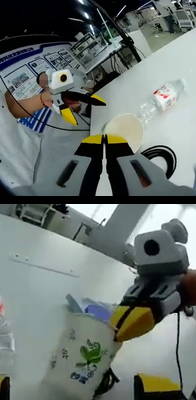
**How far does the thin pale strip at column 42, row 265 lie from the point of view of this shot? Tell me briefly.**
Close to 59.0 centimeters.

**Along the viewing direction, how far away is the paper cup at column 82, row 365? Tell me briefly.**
Somewhere near 16.6 centimeters.

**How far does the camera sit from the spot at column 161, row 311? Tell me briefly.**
Estimated at 21.1 centimeters.

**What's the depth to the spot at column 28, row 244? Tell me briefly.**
About 68.3 centimeters.

